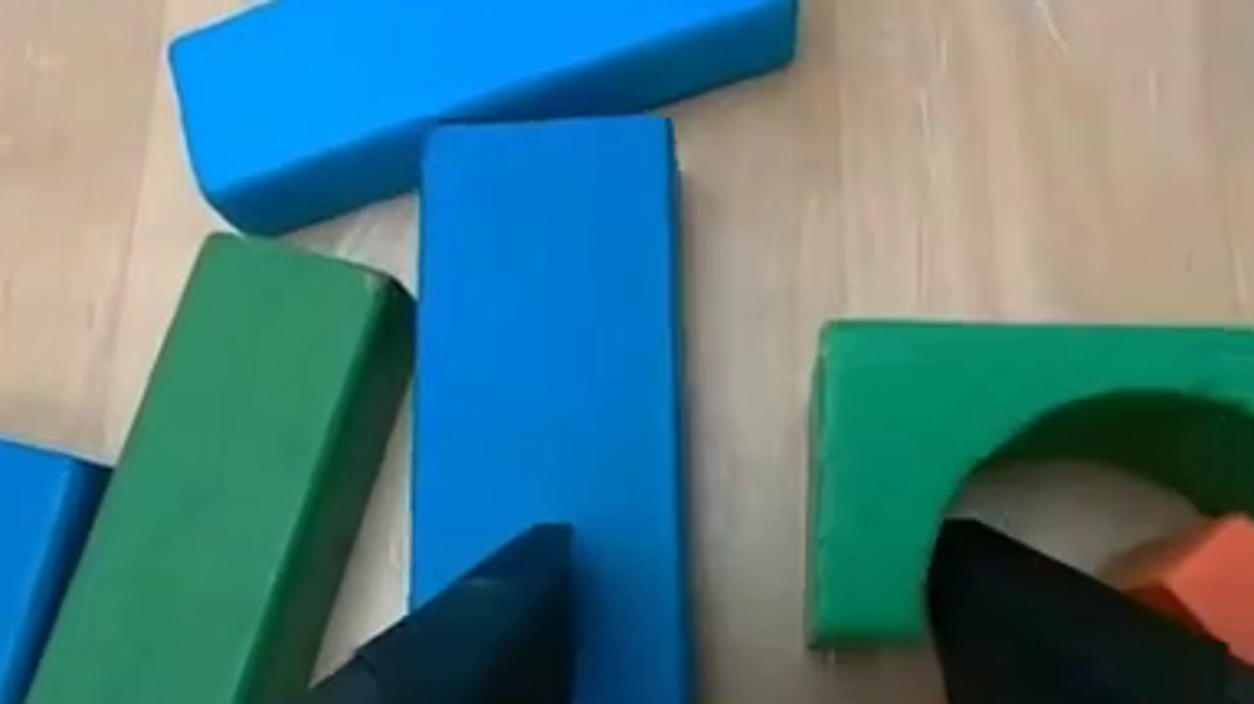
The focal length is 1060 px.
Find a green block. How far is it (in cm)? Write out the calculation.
Position in the image: (201, 591)
Opposite edges: (106, 497), (336, 585)
Apparent size = √((336 − 106)² + (585 − 497)²) = 246 px
Physical size ≈ 2.7 cm
Depth = focal length × physical size ÷ apparent size = 1060 × 2.7 ÷ 246 = 11.6 cm
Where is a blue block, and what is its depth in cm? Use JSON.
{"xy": [600, 4], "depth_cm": 13.1}
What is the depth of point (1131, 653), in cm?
7.5
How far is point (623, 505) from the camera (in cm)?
11.3
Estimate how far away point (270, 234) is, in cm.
13.9
